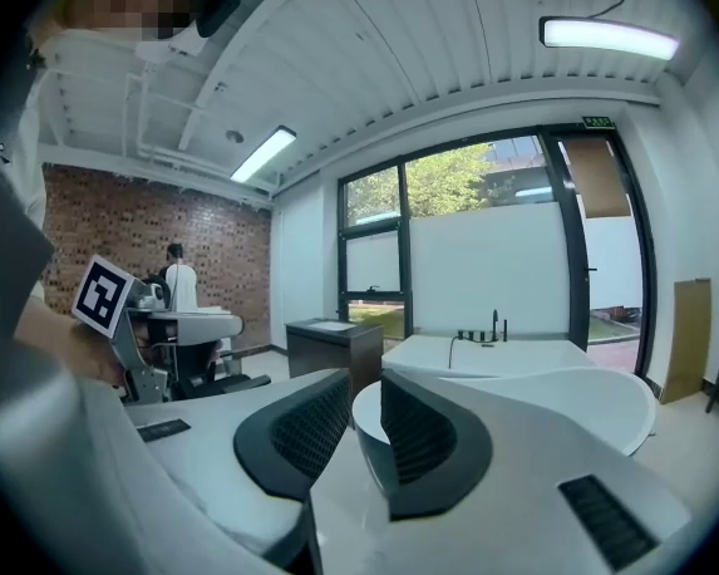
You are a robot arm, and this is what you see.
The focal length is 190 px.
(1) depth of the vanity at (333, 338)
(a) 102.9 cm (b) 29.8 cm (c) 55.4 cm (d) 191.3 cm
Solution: d
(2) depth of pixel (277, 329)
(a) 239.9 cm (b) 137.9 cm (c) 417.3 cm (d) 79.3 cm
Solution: c
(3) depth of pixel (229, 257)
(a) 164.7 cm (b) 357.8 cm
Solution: b
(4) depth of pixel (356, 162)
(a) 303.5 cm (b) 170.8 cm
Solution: a
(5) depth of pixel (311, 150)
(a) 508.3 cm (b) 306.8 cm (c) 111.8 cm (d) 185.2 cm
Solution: b
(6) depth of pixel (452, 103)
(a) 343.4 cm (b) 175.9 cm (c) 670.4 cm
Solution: b
